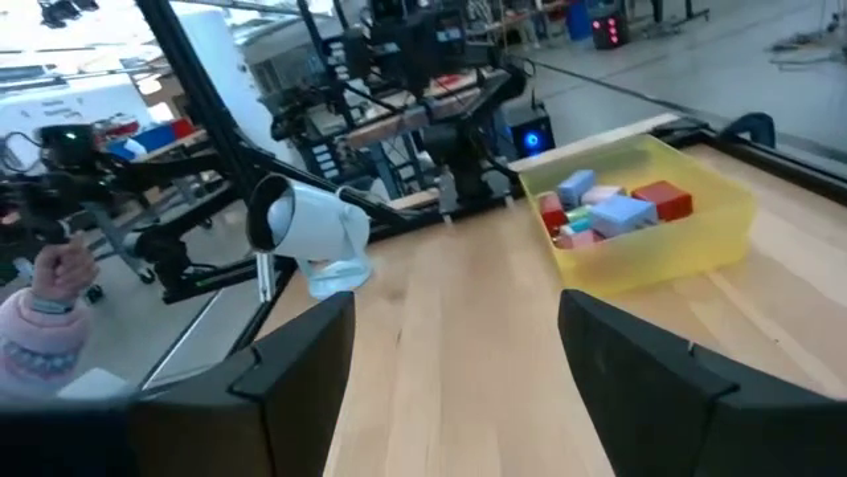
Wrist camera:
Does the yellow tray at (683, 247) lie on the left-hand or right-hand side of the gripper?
right
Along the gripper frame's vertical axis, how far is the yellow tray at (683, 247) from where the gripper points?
down: 9.6cm
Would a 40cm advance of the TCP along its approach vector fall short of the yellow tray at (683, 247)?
no
